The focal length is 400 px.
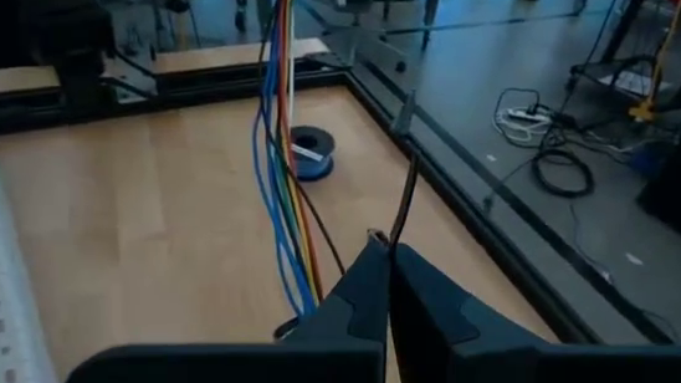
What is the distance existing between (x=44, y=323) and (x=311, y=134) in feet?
1.032

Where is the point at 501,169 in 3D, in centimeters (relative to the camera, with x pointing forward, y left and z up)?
(186.6, -75.5, 10.2)

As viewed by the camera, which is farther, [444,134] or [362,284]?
[444,134]

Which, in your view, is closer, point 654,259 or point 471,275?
point 471,275

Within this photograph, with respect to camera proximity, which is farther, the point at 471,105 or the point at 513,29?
the point at 513,29

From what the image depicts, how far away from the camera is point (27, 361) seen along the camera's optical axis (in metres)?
0.306

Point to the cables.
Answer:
(282, 153)

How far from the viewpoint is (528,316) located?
0.375m

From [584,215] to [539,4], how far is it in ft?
8.533

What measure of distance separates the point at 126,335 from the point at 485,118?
84.40 inches

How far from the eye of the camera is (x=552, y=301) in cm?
37.1

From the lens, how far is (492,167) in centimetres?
186.9

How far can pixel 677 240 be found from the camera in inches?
64.69

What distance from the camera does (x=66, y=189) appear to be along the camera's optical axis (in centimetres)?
44.2

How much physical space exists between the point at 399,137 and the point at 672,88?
2.642 metres

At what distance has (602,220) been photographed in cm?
170.5

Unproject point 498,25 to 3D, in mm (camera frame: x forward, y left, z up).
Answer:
(3244, -1298, 1358)

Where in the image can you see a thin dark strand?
(409, 184)

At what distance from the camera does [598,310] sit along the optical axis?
1368 mm

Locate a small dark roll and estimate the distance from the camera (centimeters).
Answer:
(312, 151), 47.0 centimeters
